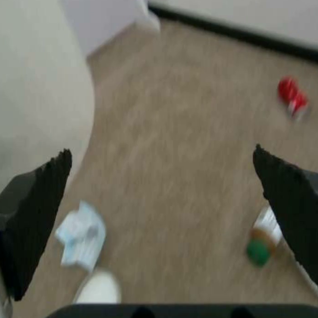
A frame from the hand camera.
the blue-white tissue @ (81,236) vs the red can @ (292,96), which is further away red can
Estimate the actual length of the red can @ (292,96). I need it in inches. 4.7
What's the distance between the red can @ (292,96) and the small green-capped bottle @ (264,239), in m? 0.450
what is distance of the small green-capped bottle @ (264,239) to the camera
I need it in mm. 449
